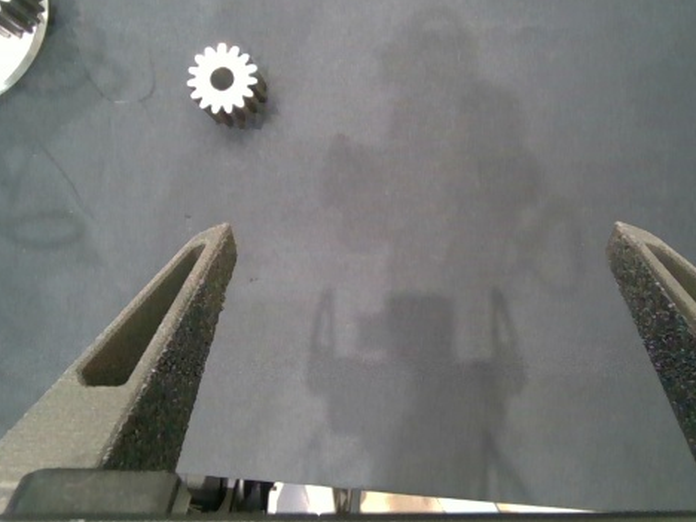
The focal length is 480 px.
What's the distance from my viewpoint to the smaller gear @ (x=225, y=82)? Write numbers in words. Thirty centimetres
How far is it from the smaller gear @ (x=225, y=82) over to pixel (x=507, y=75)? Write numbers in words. Eighteen centimetres
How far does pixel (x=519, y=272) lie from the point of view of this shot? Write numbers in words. Twenty-nine centimetres
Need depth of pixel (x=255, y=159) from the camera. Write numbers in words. Thirty-one centimetres
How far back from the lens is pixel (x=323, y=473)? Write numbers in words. Thirty centimetres
